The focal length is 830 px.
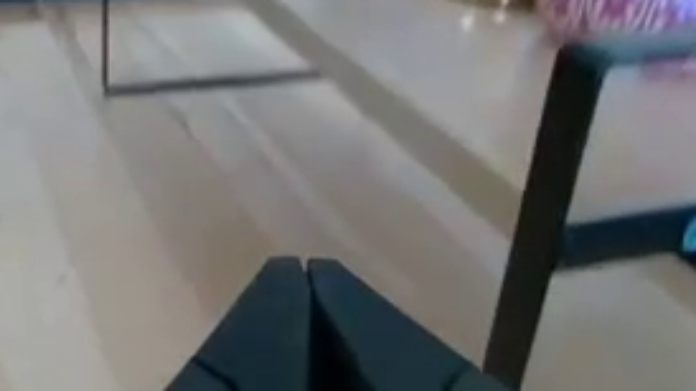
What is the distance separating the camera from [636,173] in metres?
0.178

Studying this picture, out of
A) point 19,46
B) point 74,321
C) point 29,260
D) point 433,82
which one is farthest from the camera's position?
point 19,46

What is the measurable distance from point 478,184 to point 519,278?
23mm

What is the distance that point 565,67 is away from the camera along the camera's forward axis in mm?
146

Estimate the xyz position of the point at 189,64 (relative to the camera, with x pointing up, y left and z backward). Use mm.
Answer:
(95, 116, -589)

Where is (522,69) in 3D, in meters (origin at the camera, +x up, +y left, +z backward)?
(0.034, -0.045, -0.228)

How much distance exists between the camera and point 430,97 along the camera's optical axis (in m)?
0.205

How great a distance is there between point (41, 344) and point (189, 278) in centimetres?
7.5

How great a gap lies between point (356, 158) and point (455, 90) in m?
0.286

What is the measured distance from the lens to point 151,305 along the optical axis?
0.350 metres

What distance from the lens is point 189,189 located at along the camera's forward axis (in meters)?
0.437

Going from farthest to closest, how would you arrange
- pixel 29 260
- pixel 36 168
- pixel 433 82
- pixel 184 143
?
pixel 184 143 → pixel 36 168 → pixel 29 260 → pixel 433 82

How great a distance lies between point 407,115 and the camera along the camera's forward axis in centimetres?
20.1

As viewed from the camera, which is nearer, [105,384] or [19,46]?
[105,384]

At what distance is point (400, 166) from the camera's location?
49.3cm

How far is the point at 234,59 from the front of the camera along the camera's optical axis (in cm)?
60.4

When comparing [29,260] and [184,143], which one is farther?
[184,143]

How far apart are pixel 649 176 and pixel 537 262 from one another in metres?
0.035

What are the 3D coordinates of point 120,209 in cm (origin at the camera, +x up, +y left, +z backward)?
(-0.7, 11.7, -41.3)

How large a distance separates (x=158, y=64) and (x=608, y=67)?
18.93 inches

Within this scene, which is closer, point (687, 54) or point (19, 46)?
point (687, 54)

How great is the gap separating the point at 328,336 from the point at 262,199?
355 mm

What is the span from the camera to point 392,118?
0.678ft
